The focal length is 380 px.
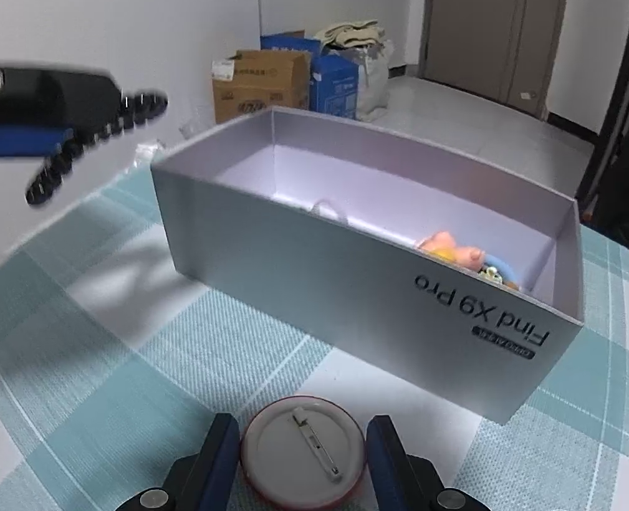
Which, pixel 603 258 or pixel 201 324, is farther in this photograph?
pixel 603 258

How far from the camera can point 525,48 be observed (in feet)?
5.918

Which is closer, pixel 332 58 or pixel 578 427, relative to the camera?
pixel 578 427

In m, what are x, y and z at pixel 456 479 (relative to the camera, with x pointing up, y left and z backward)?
(-0.078, -0.052, -0.115)

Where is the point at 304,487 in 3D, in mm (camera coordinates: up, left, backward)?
(-69, 3, -101)

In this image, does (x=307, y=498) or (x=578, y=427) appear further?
(x=578, y=427)

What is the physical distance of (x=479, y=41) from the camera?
77.46 inches

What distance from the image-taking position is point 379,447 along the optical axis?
9.4 cm

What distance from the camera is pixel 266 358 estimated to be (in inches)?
6.16

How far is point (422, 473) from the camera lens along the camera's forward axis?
0.081 meters

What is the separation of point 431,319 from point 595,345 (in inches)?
4.86

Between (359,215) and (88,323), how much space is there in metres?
0.165

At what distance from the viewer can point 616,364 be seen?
154mm

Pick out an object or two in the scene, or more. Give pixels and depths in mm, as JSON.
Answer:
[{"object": "round badge", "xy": [303, 463], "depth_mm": 106}]

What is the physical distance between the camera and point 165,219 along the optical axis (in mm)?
177

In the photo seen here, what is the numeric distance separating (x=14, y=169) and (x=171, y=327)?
90.3 cm

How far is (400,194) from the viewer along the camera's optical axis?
213mm

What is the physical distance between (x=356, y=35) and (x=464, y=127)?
0.684 m
